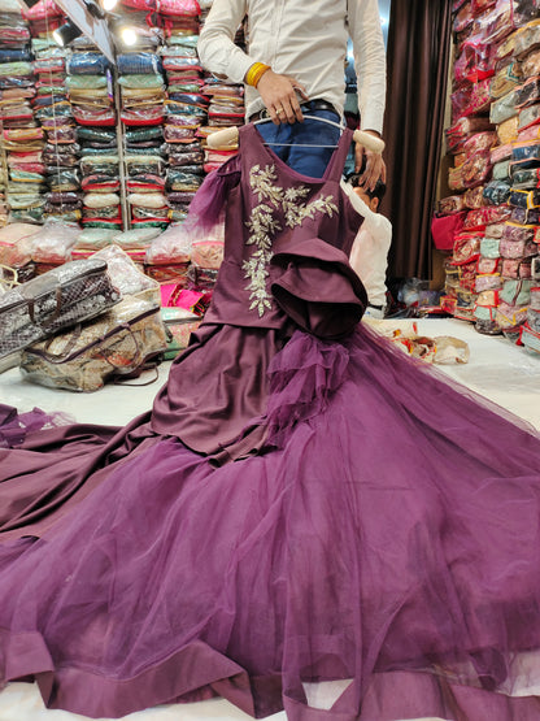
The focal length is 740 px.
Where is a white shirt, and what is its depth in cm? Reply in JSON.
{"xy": [370, 250], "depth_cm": 268.8}
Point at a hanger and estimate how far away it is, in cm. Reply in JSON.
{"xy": [231, 137], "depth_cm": 190.8}
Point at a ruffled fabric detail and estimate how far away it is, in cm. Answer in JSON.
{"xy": [303, 382], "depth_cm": 164.1}
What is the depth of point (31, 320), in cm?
242.3
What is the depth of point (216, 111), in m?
3.732
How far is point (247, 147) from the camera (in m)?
1.858
